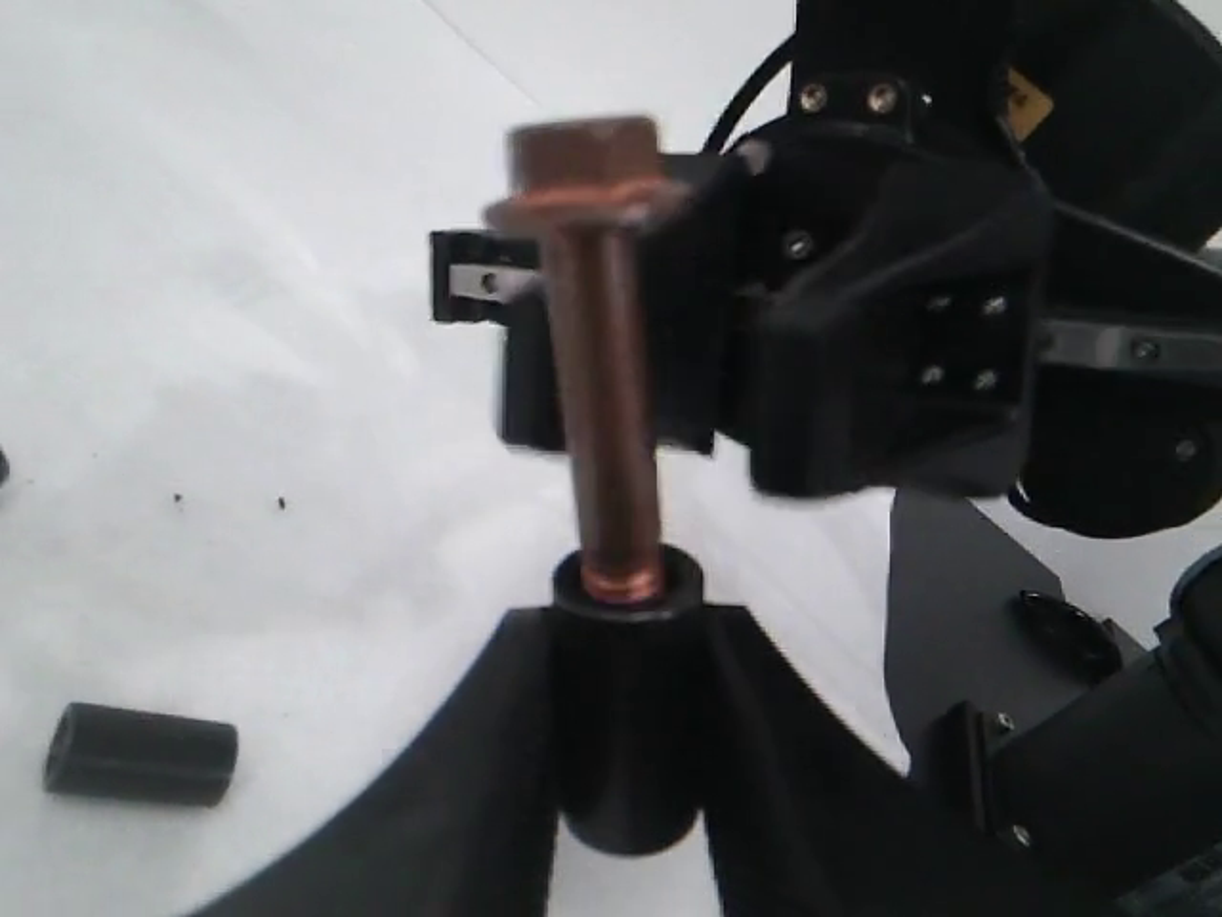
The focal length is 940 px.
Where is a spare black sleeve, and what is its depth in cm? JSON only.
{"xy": [140, 753], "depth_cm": 19.0}
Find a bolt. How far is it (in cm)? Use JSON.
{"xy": [602, 365], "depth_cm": 9.1}
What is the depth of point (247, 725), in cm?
22.5
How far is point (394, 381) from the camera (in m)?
0.36
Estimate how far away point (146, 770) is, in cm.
18.8
